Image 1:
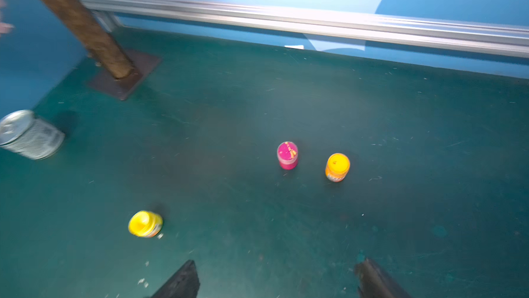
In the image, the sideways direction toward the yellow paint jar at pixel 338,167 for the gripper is right.
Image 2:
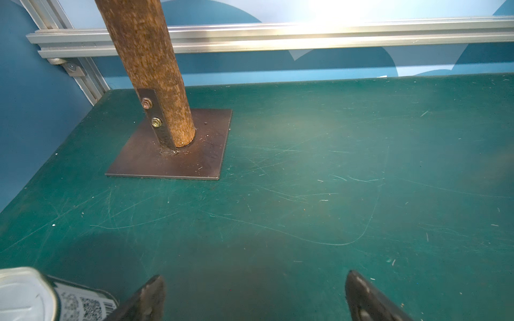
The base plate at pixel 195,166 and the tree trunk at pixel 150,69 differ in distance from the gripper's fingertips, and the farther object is the tree trunk.
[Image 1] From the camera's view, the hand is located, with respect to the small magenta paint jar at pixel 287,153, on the left.
